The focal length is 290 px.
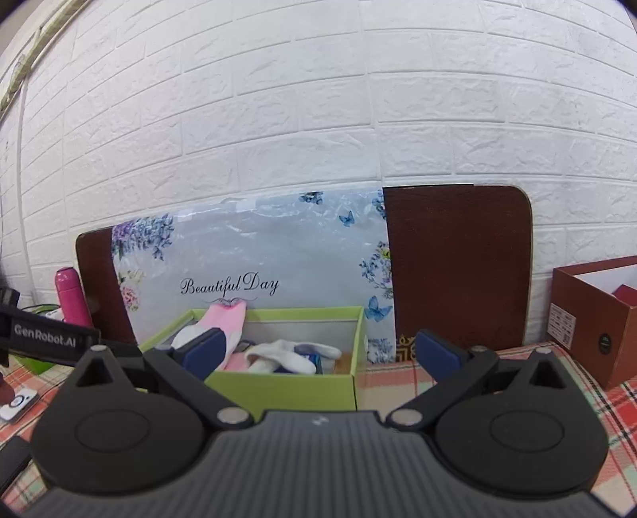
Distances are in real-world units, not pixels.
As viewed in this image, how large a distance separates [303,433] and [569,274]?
0.44 metres

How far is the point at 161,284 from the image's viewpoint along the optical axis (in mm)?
455

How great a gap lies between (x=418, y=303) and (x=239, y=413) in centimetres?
36.5

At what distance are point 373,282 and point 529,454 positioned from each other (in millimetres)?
358

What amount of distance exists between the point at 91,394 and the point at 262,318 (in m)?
0.38

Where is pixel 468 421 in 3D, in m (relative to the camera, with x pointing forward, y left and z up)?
(0.050, -0.032, -0.035)

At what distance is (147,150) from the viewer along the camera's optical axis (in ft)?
1.44

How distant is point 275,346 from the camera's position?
0.32 meters

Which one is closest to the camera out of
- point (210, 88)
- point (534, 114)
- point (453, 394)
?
point (453, 394)

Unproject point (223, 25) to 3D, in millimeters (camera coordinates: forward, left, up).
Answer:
(368, 162, 393)

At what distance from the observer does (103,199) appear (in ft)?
1.57

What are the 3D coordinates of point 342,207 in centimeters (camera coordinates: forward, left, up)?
(38.0, -3.0, 6.5)

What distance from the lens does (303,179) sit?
405 millimetres

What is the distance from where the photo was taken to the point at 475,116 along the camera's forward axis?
341mm

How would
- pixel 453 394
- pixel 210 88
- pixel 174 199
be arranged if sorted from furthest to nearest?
pixel 174 199 → pixel 210 88 → pixel 453 394

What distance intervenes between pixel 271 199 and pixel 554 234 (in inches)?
17.11

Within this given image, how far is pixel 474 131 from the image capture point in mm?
346

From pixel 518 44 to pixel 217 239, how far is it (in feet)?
1.89

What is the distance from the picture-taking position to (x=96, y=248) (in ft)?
1.59

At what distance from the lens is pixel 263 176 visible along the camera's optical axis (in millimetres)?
414

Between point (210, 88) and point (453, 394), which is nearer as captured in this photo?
point (453, 394)

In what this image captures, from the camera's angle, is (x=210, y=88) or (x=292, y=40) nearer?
(x=292, y=40)

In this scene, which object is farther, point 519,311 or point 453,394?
point 519,311
